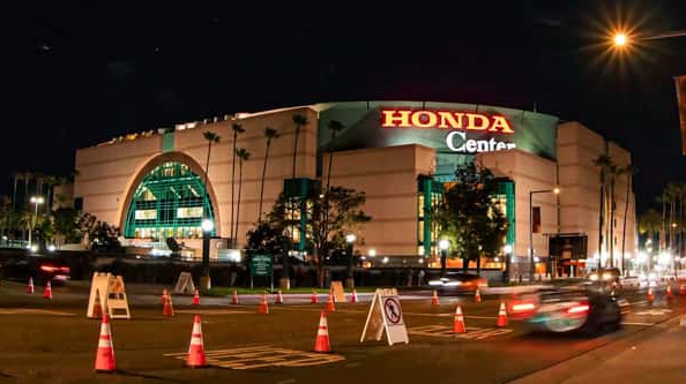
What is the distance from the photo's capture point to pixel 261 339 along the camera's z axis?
16.9 m

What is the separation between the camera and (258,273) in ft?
130

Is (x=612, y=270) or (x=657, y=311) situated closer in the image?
(x=657, y=311)

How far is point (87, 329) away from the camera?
17058 mm

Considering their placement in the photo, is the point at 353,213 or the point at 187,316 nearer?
the point at 187,316

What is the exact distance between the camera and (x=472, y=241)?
6354cm

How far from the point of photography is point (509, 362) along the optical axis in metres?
13.9

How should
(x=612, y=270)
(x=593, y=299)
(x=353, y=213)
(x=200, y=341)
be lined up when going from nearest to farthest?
(x=200, y=341) → (x=593, y=299) → (x=612, y=270) → (x=353, y=213)

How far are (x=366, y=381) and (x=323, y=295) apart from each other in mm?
28259

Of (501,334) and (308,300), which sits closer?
(501,334)

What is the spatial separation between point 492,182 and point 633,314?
38756 millimetres

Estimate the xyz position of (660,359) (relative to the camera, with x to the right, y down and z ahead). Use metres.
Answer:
(5.75, 3.04, 13.50)

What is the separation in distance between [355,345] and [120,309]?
904 centimetres

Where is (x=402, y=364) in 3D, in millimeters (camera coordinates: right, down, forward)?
(1051, 3059, 13214)

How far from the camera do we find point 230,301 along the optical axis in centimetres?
3309

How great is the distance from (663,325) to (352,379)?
1349cm

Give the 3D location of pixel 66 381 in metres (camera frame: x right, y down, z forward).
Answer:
(-3.71, 2.54, 10.11)

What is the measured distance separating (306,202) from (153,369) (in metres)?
60.5

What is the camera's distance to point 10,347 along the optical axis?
13330mm

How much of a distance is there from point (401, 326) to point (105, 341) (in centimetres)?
723

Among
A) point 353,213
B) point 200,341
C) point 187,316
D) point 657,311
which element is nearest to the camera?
point 200,341

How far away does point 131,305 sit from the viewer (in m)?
28.1

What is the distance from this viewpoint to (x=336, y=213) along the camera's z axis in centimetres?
6434
